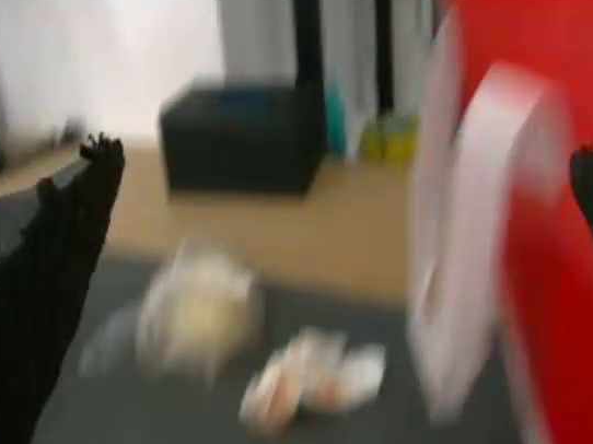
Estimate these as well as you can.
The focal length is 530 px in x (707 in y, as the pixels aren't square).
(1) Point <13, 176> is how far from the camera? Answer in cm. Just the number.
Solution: 86.8
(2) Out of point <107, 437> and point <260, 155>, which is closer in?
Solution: point <107, 437>
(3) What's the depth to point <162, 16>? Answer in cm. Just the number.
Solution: 84.8
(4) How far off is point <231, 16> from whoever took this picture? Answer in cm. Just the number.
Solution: 83.6
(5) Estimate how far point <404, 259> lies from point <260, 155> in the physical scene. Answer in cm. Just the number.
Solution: 22.3
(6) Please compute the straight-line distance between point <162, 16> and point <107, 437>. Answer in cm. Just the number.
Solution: 58.5
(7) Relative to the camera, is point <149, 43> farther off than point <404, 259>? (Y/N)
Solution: Y
